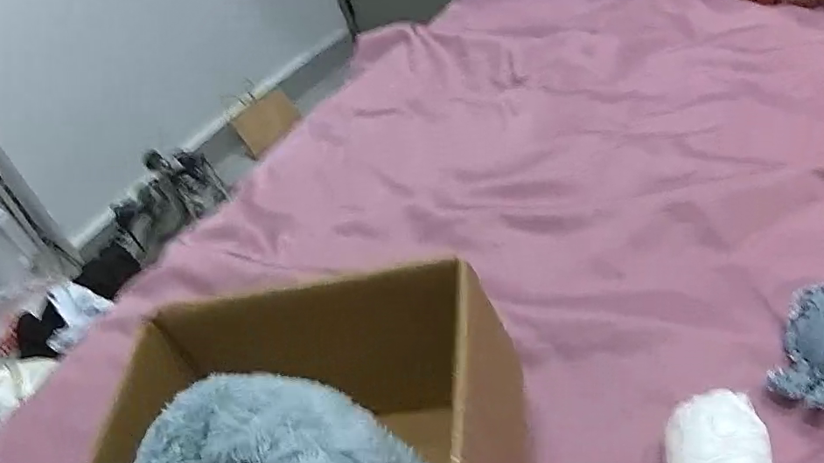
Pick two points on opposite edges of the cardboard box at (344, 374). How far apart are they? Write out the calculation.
Real size: about 16.7 cm
Edge pixels: (136, 345), (523, 400)
Size in pixels = sqrt((523 - 136)^2 + (400 - 345)^2) = 391 px
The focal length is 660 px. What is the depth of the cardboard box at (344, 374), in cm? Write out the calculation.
Depth = focal length * real size / size in pixels = 660 * 16.7 / 391 = 28.2 cm
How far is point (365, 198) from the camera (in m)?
0.424
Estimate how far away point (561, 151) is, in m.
0.376
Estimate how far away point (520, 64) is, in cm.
44.2
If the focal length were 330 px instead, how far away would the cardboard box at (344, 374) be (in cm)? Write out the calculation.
Depth = focal length * real size / size in pixels = 330 * 16.7 / 391 = 14.1 cm
